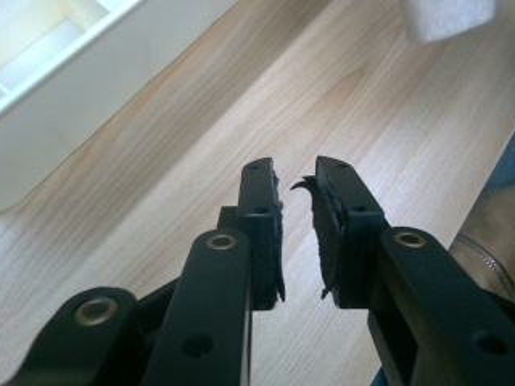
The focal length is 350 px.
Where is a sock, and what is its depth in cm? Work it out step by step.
Pixel: (443, 16)
Opposite edges: (406, 21), (486, 21)
Size in pixels = 486 - 406 = 80 px
Actual size ~ 4.1 cm
Distance = focal length * actual size / size in pixels = 350 * 4.1 / 80 = 17.9 cm
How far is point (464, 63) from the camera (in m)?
0.270
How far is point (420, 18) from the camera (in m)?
0.170
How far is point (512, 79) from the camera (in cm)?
27.9
